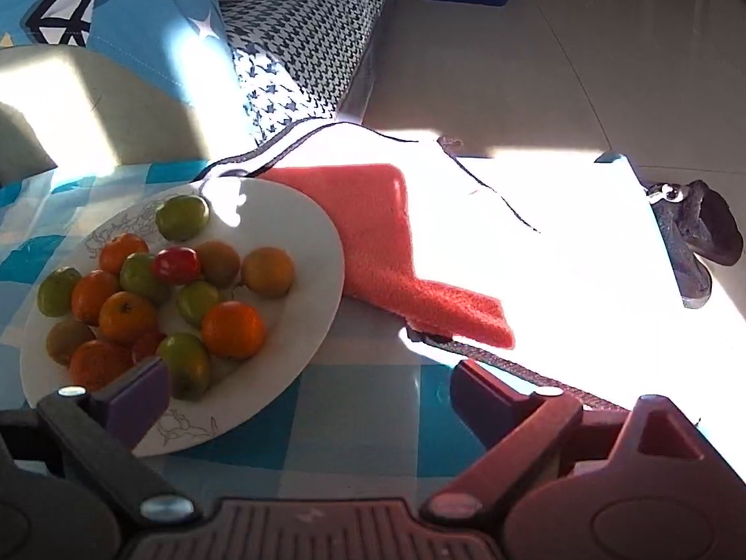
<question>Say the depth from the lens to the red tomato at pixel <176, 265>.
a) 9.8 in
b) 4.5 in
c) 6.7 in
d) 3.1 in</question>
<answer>a</answer>
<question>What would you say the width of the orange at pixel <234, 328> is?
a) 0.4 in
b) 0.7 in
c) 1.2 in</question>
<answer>c</answer>
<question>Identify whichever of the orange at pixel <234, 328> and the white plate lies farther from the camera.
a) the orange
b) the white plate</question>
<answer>b</answer>
